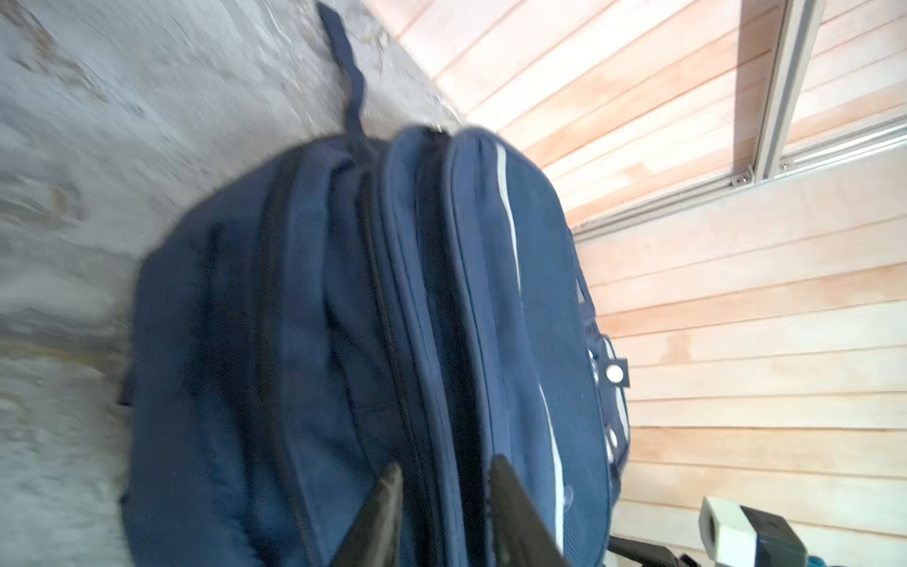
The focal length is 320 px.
1. Moving forward 8 centimeters along where it's aimed, does the hand stay short of the backpack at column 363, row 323? (yes/no)
no
2. Which way to the backpack from the tool tip, left or right?
left
3. Relative to the claw's center line in the wrist camera, how far up or down is the backpack?
2.7 centimeters up
